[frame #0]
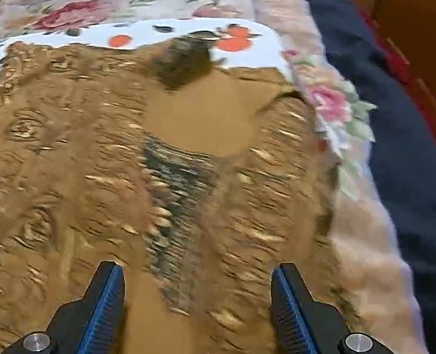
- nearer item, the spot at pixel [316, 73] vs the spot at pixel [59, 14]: the spot at pixel [316, 73]
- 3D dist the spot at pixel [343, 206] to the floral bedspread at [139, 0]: 33.7 inches
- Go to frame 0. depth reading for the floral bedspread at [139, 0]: 39.6 inches
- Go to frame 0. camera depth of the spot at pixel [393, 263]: 18.3 inches
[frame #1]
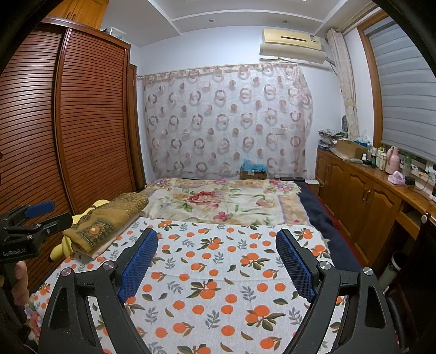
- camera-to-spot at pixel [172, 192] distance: 53.6 inches
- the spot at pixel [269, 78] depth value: 67.1 inches
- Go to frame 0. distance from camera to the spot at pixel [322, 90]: 26.5 inches
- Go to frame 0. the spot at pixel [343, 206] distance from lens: 20.8 inches
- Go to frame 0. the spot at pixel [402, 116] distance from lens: 25.2 inches
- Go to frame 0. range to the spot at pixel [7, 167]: 6.3 inches
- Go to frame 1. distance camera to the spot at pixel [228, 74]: 70.1 inches
